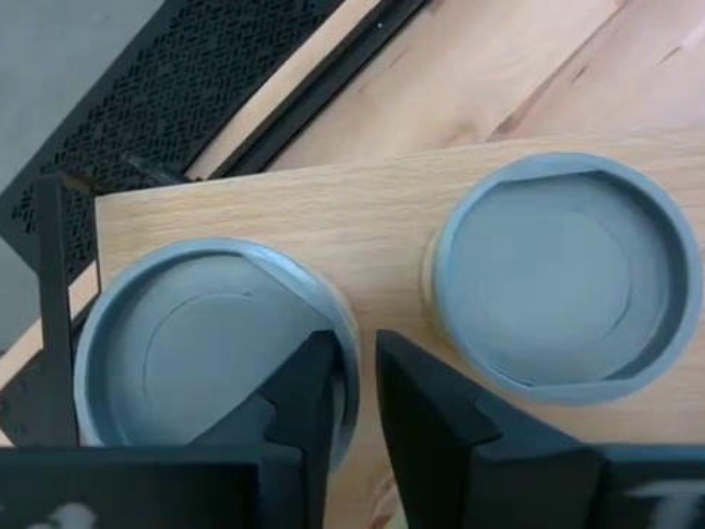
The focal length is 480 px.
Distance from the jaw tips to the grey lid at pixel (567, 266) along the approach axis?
1.9 centimeters
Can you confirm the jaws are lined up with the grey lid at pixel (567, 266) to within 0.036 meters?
no
